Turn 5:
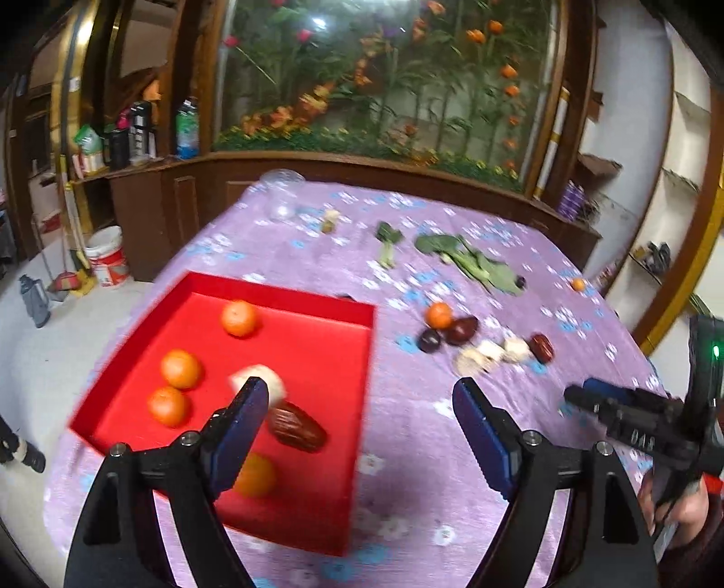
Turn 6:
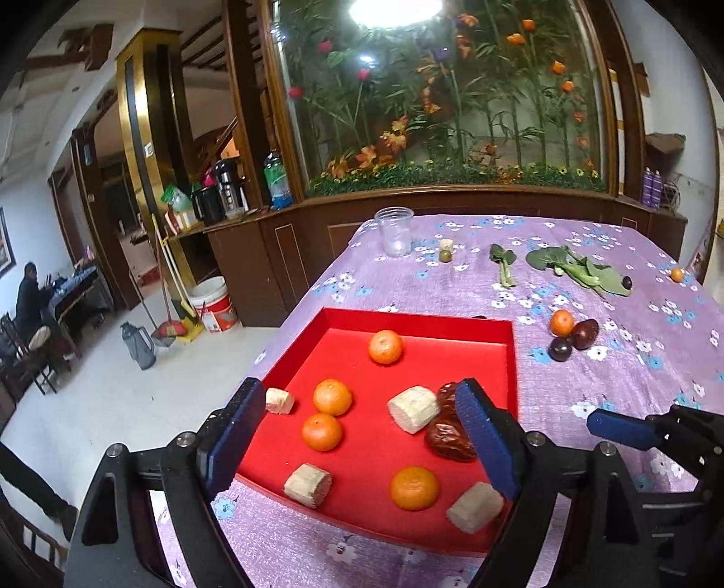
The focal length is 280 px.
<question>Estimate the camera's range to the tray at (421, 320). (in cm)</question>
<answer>31.5</answer>
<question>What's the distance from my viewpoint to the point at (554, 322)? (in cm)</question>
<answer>27.5</answer>
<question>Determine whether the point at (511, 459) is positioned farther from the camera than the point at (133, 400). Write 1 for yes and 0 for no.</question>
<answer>0</answer>
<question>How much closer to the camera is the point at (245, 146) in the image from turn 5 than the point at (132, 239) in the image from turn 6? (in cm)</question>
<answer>195.6</answer>
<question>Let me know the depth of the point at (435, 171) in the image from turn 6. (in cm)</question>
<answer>128.1</answer>
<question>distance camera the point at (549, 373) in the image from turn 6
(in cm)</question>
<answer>24.0</answer>
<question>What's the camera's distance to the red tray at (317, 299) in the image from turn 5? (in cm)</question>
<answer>29.3</answer>
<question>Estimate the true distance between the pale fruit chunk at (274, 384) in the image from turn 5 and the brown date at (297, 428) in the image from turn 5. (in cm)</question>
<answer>3.9</answer>
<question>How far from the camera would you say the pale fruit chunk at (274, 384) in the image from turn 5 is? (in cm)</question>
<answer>20.2</answer>
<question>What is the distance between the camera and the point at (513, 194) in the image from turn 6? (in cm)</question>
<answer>114.8</answer>
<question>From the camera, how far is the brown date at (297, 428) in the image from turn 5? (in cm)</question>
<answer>18.1</answer>
